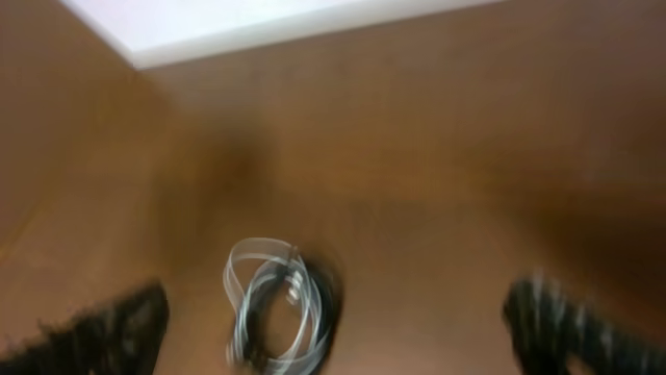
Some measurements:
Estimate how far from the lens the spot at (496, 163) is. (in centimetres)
38.1 cm
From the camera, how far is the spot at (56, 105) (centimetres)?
83.8 cm
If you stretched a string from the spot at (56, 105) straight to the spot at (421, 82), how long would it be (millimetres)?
892 mm
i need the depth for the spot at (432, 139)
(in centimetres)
43.2 cm
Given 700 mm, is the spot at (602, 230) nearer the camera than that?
Yes
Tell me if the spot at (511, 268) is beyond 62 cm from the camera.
No
